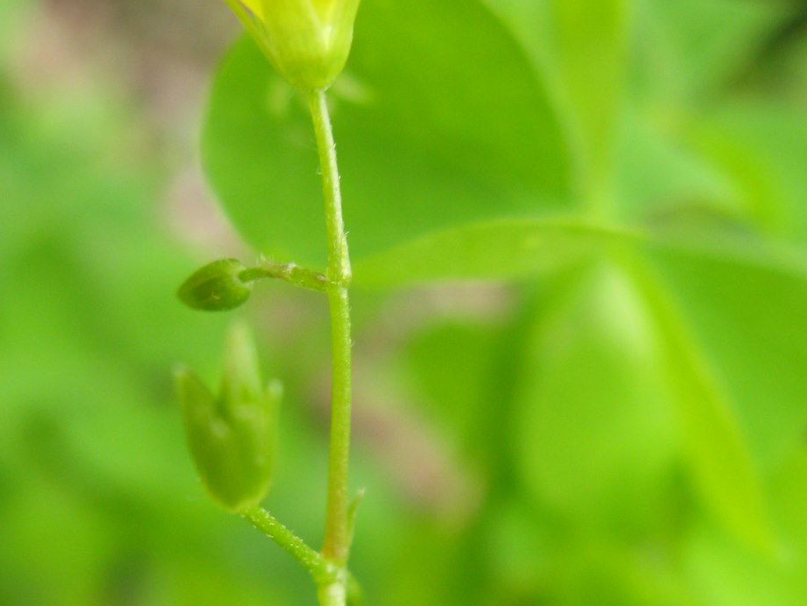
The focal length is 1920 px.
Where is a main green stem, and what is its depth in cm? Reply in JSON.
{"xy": [341, 522], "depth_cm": 5.9}
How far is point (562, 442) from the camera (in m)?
0.089
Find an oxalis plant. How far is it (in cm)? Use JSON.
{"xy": [229, 434], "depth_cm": 5.5}
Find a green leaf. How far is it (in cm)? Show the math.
Location: (390, 128)
Edges: (206, 170), (547, 94)
Size in pixels = sqrt((547 - 206)^2 + (170 - 94)^2) = 349 px
Actual size: about 1.4 cm
Depth = focal length * actual size / size in pixels = 1920 * 1.4 / 349 = 7.7 cm
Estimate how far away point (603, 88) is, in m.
0.082
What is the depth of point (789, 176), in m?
0.097
